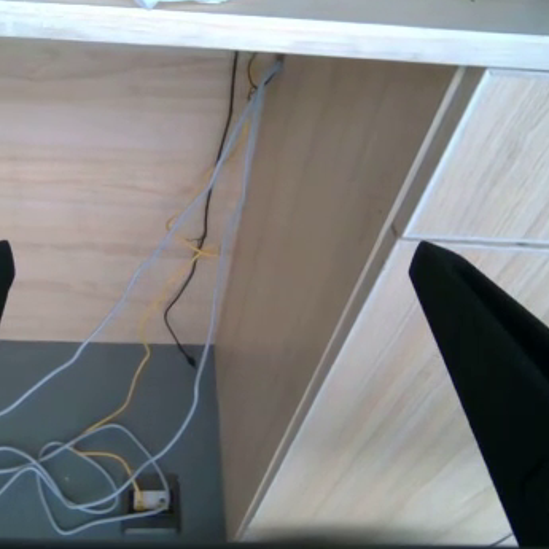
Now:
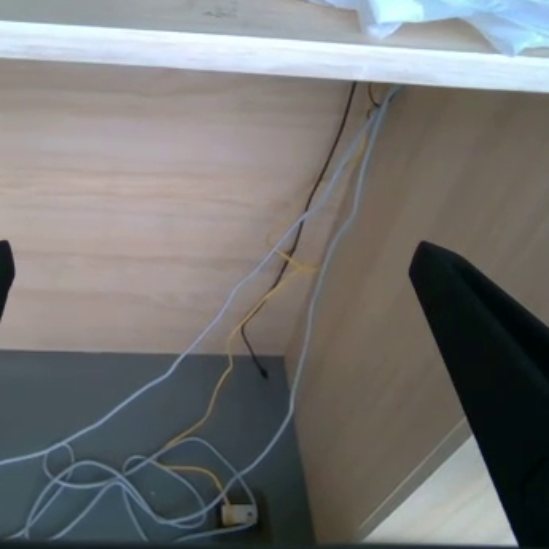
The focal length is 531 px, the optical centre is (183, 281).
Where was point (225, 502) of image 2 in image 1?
[134, 487]
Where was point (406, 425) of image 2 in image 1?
[273, 407]
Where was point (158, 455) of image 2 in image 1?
[75, 442]
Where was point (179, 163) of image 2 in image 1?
[75, 148]
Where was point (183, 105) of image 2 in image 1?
[70, 89]
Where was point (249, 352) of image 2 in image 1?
[173, 341]
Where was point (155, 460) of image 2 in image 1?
[72, 446]
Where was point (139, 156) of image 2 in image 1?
[34, 141]
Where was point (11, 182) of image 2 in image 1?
out of view
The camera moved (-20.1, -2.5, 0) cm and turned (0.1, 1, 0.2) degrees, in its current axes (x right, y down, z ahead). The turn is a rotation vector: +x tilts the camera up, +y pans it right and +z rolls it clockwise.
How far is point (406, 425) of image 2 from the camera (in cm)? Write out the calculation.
Match in image 1: (273, 407)
Lens distortion: small
Corrected for the turn = (273, 407) rotated by (-0.1, -1, -0.2) degrees = (264, 407)
Shift in x = 264 - 406 = -142 px
Pixels from centre = 264 - 183 = 81 px
Depth = (focal length * move right - pixels from centre * move ahead) / shift = (531 * (-20.1) - 81 * 0) / (-142) = (-10673.1 - 0) / (-142) = -10673.1 / (-142) = 75.2 cm
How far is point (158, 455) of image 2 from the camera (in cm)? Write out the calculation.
Match in image 1: (75, 442)
Lens distortion: small
Corrected for the turn = (75, 442) rotated by (-0.1, -1, -0.2) degrees = (66, 444)
Shift in x = 66 - 158 = -92 px
Pixels from centre = 66 - 183 = -117 px
Depth = (focal length * move right - pixels from centre * move ahead) / shift = (531 * (-20.1) - (-117) * 0) / (-92) = (-10673.1 - 0) / (-92) = -10673.1 / (-92) = 116.0 cm
